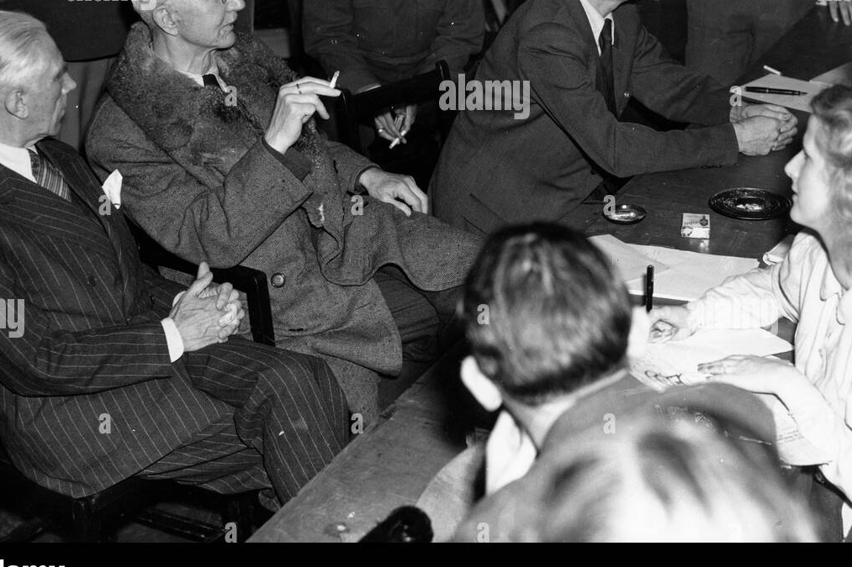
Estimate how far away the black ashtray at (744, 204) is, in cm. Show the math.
Edges: (707, 202), (790, 206)
True size ≈ 20.5 cm
Size in the image = √((790 - 707)² + (206 - 202)²) = 83 px
Focal length ≈ 1200 px
Distance from the camera = focal length × true size / size in the image = 1200 × 20.5 / 83 = 296.4 cm
